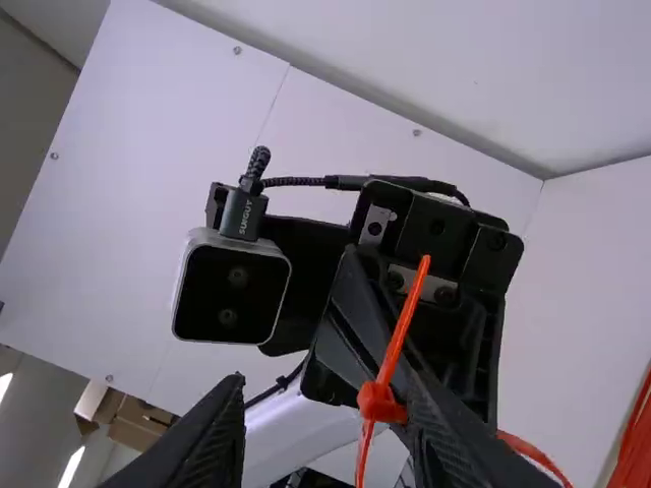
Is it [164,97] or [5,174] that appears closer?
[164,97]

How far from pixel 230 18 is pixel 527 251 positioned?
2.537 ft

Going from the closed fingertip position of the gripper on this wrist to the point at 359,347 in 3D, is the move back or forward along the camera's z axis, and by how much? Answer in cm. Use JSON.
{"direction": "forward", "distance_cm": 4.1}

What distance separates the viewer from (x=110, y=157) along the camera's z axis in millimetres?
819

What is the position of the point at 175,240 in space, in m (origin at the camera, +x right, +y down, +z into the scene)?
(-0.315, -0.017, 0.829)

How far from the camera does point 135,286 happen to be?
826 mm

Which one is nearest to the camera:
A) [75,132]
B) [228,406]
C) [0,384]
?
[228,406]

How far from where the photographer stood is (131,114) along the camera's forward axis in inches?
32.28

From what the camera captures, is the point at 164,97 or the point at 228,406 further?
the point at 164,97

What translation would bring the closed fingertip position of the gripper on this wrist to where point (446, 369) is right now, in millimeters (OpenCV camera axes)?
(44, 10, 53)

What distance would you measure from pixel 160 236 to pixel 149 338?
0.214 meters

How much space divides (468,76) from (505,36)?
0.124m

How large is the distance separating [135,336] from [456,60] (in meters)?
0.797

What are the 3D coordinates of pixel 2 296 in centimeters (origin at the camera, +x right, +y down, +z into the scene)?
(-66.8, 9.8, 81.3)

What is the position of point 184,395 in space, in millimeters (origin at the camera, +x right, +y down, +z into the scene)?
(-299, 310, 835)

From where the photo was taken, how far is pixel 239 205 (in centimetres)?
15.8

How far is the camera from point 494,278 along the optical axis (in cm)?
16.0

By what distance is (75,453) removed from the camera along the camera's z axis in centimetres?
332.6

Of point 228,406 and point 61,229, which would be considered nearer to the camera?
point 228,406

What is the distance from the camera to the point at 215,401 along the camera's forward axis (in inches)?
3.02

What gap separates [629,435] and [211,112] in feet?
2.812

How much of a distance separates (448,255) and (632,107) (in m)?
0.588

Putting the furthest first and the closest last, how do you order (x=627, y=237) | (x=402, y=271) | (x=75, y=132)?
(x=75, y=132) > (x=627, y=237) > (x=402, y=271)

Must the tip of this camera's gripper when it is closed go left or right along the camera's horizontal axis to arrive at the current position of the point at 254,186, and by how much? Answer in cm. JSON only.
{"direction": "left", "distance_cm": 2.9}

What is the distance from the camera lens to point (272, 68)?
834 mm

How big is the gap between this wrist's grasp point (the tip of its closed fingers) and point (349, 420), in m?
0.190

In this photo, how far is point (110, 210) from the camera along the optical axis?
0.821 meters
